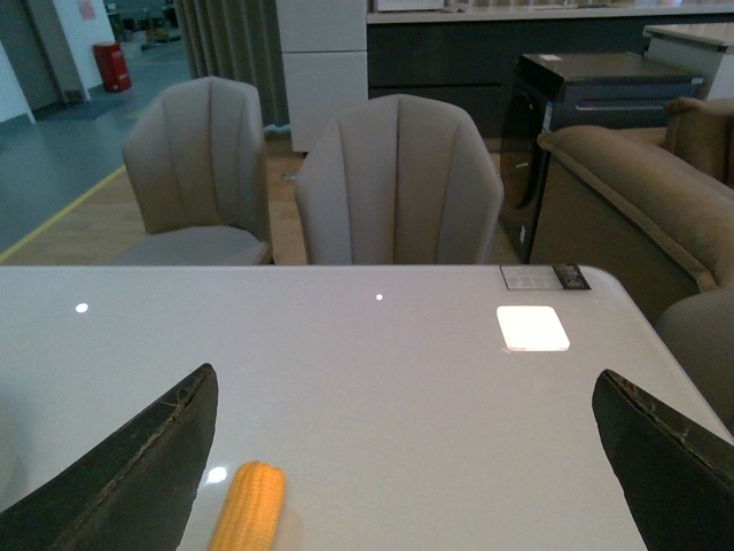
### the surface at (681, 432) vs the corn at (247, 507), which is further away
The corn at (247, 507)

### Where along the depth axis is the surface at (405, 432), counting from the camera?
20.7 in

### Depth of the surface at (25, 429) from the viewer?
20.8 in

### Report the point-to-point distance between the surface at (715, 519) and the surface at (60, 440).
24.4 in

### From where the camera stands, is the surface at (391, 157) or the surface at (715, 519) closer?
The surface at (715, 519)

### what depth is the surface at (60, 440) at
20.3 in

### Judging from the image, how far is the corn at (247, 507) from the surface at (405, 432)?
8.1 in

### Roughly how far is the surface at (25, 429) from the surface at (681, 432) in the actual scene?
25.9 in

